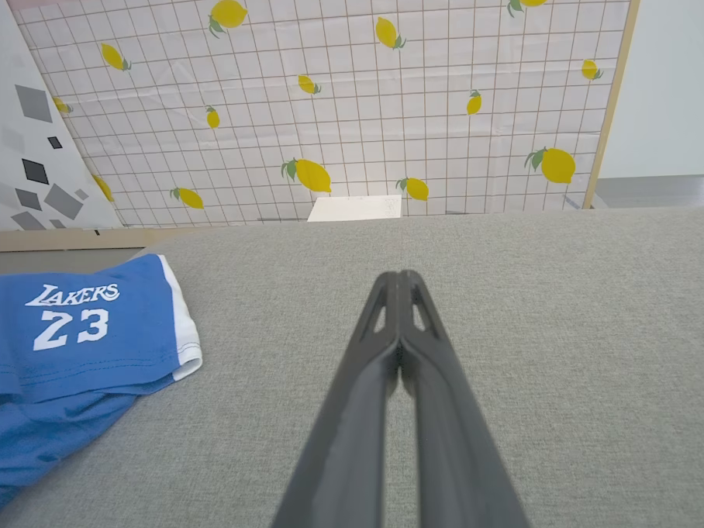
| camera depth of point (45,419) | 227 mm |
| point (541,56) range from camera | 709 mm |
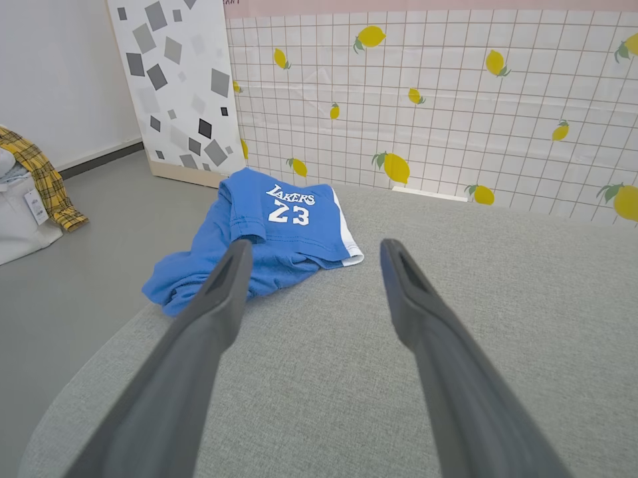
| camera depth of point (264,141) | 1122 mm |
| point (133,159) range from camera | 1717 mm |
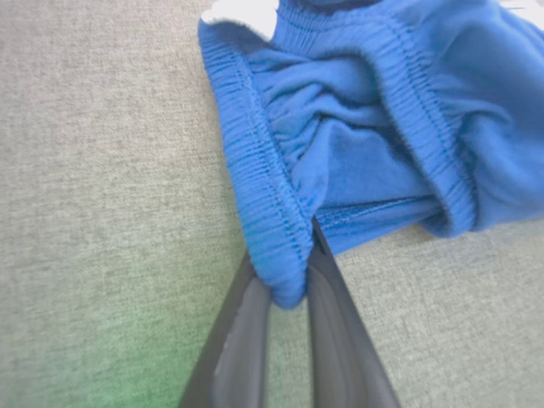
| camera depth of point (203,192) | 100 mm |
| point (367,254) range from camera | 106 mm |
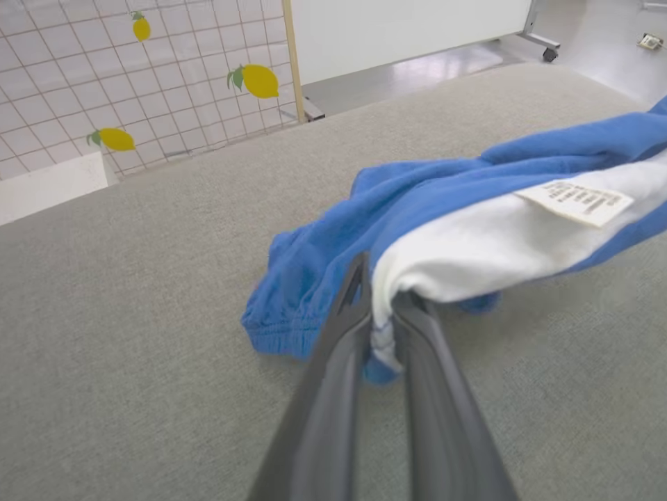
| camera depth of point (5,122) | 633 mm |
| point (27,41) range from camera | 571 mm |
